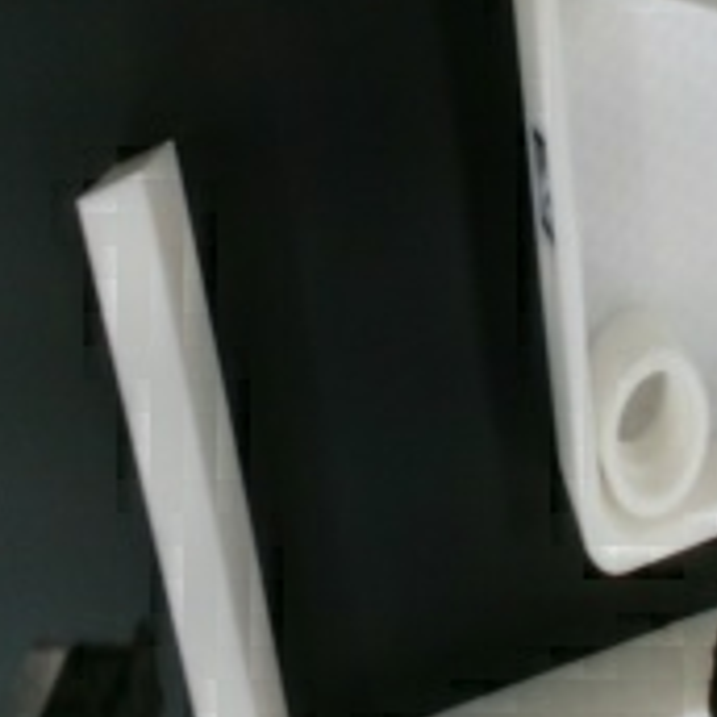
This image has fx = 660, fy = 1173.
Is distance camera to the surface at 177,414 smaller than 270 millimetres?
Yes
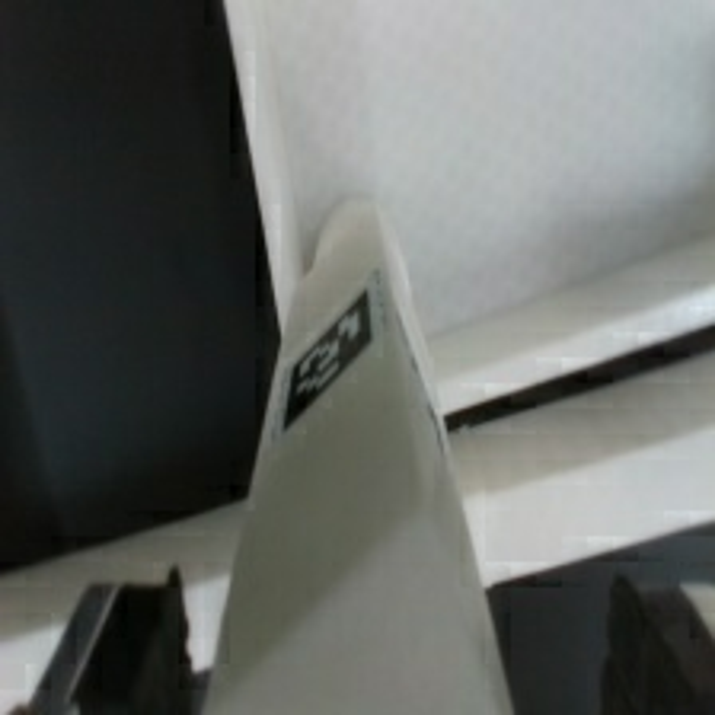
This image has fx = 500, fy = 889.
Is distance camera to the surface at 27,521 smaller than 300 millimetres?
Yes
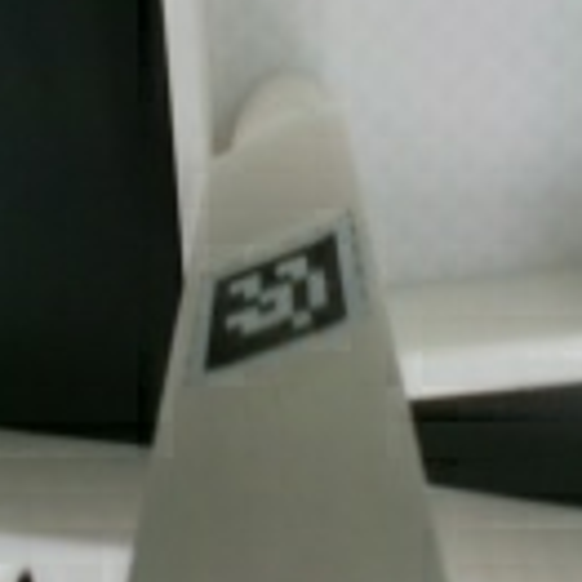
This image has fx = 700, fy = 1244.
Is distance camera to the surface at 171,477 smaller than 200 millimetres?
Yes
